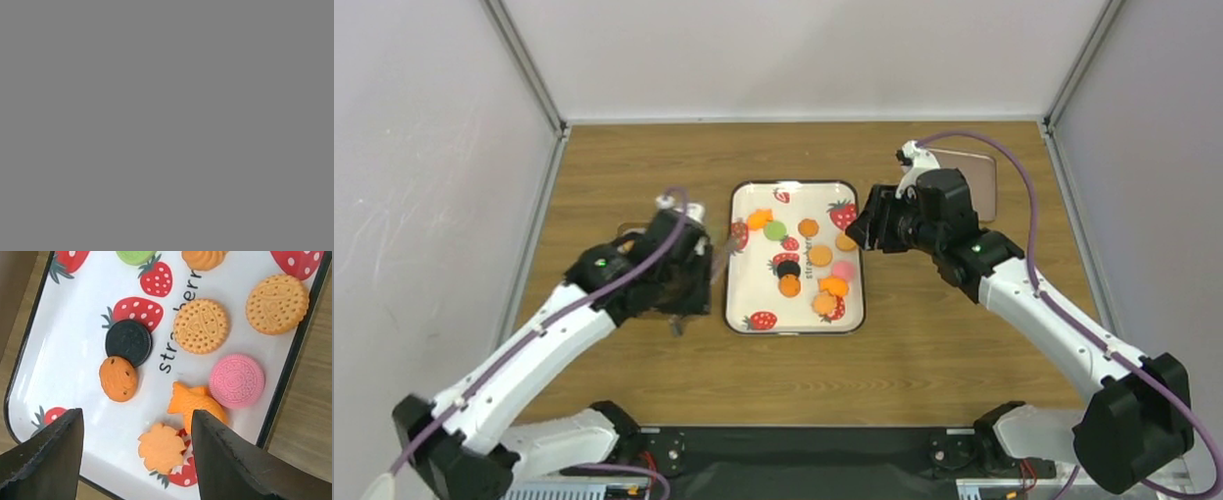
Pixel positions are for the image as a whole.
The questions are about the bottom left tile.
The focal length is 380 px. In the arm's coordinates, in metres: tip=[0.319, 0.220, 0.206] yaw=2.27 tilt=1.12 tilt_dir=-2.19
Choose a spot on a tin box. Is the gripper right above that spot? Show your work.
Tin box: pixel (6, 305)
Where the gripper would land: (240, 429)
Offset right in the picture ≈ -0.243 m
Offset up in the picture ≈ 0.137 m
Picture right, in the arm's axes = (cos(yaw), sin(yaw)) = (cos(2.27), sin(2.27)) = (-0.644, 0.765)
Picture up, in the arm's axes = (-sin(yaw), cos(yaw)) = (-0.765, -0.644)
Move = offset right × picture right + offset up × picture up = -0.243 × (-0.644, 0.765) + 0.137 × (-0.765, -0.644) = (0.052, -0.274) m
Target = tip + move = (0.319, 0.220) + (0.052, -0.274) = (0.371, -0.054) m
Length of the move = √(0.052² + (-0.274)²) = 0.279 m
Lined up (within 0.02 m)? 0.279 ≥ 0.02, so no
